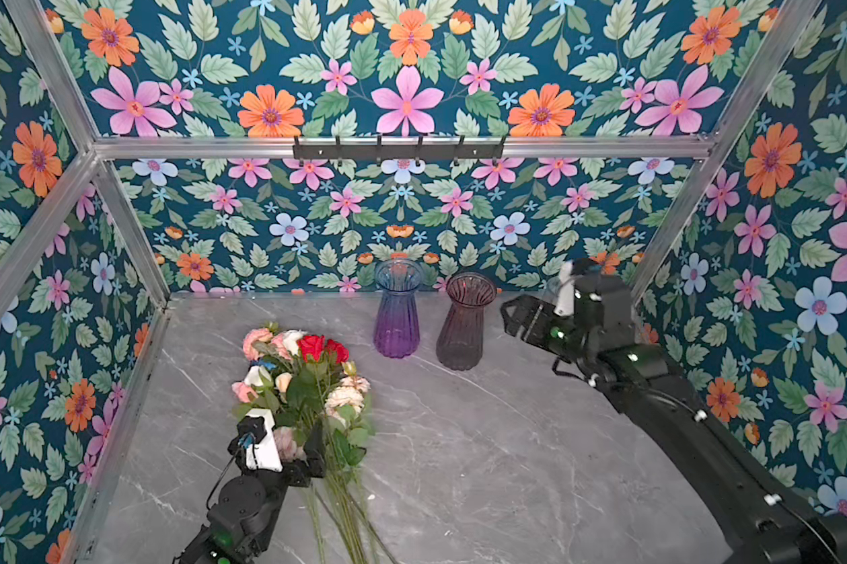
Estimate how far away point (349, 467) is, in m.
0.925
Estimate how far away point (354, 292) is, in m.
1.254
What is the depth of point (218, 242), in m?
1.136
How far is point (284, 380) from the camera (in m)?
0.976
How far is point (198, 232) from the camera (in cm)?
111.5
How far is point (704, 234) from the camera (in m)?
1.004
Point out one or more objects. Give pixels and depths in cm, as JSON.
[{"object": "purple blue glass vase", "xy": [396, 317], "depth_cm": 99.8}]
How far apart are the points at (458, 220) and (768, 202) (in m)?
0.550
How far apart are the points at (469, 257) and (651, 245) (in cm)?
41.2
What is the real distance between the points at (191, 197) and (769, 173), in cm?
108.5
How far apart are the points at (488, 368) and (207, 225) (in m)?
0.702
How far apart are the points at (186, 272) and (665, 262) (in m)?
1.139
